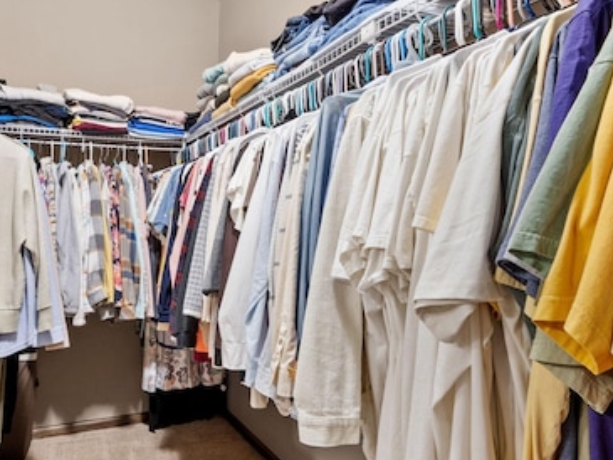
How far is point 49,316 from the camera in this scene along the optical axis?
173 centimetres

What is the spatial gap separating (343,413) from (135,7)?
280 cm

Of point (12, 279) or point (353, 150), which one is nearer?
point (353, 150)

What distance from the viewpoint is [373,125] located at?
108 centimetres

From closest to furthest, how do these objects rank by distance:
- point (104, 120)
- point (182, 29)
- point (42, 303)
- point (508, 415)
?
point (508, 415), point (42, 303), point (104, 120), point (182, 29)

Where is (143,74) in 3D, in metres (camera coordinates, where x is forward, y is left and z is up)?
(2.93, 1.04, 0.99)

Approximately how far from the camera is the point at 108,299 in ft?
7.26

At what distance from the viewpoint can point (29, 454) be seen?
2.31m

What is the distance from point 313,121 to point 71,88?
2061 mm

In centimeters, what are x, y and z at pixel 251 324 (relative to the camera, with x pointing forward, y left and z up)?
(131, 16, -26)

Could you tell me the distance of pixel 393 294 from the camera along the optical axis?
1016 mm

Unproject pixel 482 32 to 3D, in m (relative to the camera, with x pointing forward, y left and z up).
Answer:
(1.09, -0.35, 0.41)

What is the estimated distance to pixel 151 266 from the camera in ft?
7.80

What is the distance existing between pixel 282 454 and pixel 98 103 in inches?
79.8

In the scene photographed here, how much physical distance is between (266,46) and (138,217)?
116 cm

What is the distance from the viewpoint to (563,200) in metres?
0.68

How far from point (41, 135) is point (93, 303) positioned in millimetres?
938

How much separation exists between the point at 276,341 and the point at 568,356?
682 mm

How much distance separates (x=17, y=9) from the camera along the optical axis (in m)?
2.51

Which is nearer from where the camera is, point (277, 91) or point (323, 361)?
point (323, 361)

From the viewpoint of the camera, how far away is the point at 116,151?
8.90ft

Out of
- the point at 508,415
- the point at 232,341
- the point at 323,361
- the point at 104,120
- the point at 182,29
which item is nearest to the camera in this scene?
the point at 508,415

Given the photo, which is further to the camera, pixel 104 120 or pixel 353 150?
pixel 104 120
